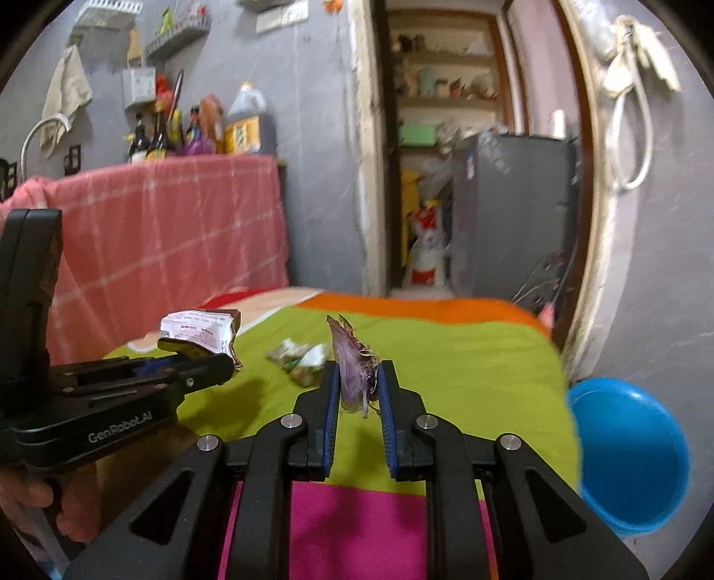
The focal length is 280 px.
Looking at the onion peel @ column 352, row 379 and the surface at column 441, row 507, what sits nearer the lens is the surface at column 441, row 507.
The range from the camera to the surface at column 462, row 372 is 8.6 in.
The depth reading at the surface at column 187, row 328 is 6.6 in.
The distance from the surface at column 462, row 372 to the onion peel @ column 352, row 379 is 5.8 in.
